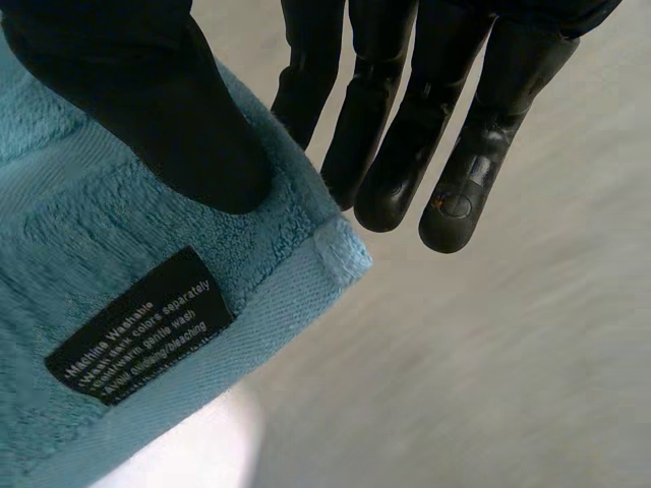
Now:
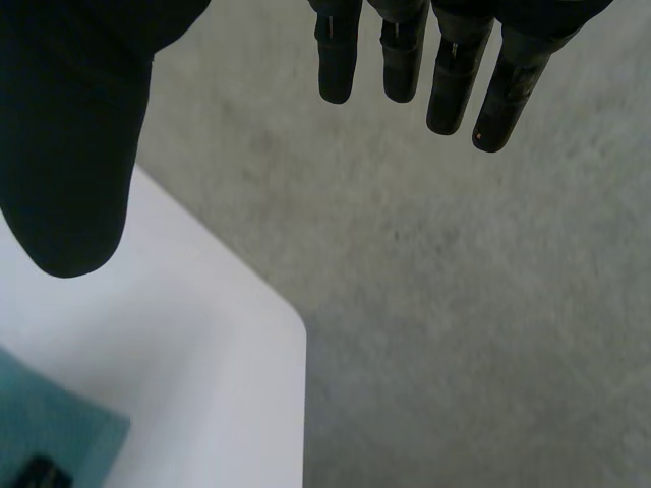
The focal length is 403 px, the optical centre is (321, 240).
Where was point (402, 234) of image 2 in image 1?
[364, 352]
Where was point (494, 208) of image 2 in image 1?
[458, 341]
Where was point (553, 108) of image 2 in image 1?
[522, 255]
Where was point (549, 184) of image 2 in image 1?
[514, 325]
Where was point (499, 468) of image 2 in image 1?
out of view
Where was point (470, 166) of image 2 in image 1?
[437, 297]
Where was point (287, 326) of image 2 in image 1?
[234, 434]
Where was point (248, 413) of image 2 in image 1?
out of view
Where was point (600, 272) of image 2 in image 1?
[563, 419]
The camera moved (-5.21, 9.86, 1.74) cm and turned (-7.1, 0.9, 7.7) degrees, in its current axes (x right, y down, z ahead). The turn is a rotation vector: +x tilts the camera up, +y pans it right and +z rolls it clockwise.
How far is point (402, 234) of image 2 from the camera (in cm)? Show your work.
Match in image 1: (364, 352)
Lens distortion: small
Without the rotation = (364, 352) rotated by (7.1, -0.9, -7.7) degrees = (368, 294)
Shift in y = 294 - 234 = 60 px
Pixels from centre = 294 - 240 = 54 px
Depth = (focal length * move down - pixels from centre * move ahead) / shift = (403 * 9.86 - 54 * 1.74) / 60 = (3973.58 - 93.96) / 60 = 3879.62 / 60 = 64.7 cm
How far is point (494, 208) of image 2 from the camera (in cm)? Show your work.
Match in image 1: (458, 341)
Lens distortion: small
Without the rotation = (458, 341) rotated by (7.1, -0.9, -7.7) degrees = (457, 271)
Shift in y = 271 - 208 = 63 px
Pixels from centre = 271 - 240 = 31 px
Depth = (focal length * move down - pixels from centre * move ahead) / shift = (403 * 9.86 - 31 * 1.74) / 63 = (3973.58 - 53.94) / 63 = 3919.64 / 63 = 62.2 cm
